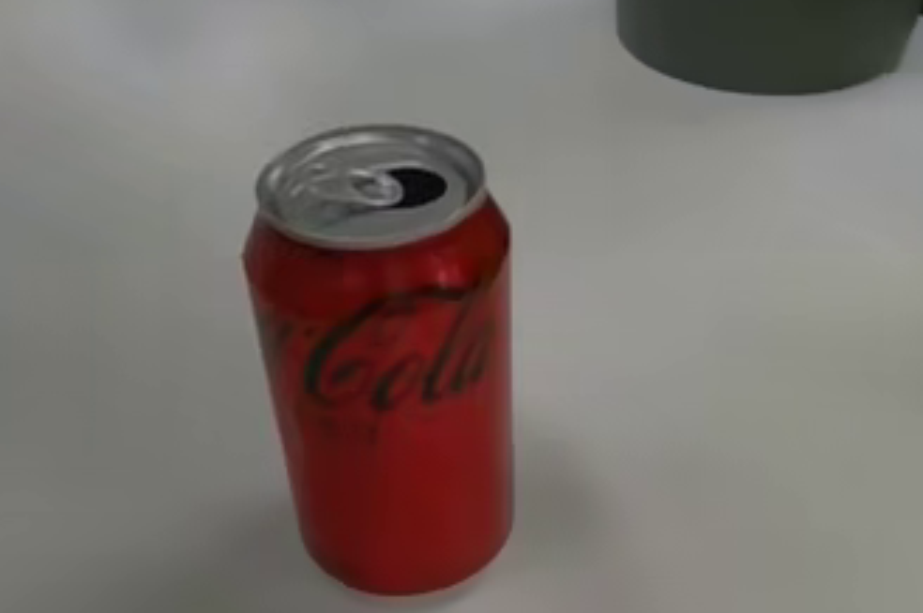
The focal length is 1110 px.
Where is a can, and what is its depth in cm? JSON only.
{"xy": [384, 361], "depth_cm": 26.0}
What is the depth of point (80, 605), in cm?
32.3
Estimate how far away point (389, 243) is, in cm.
24.7
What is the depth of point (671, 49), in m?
0.564
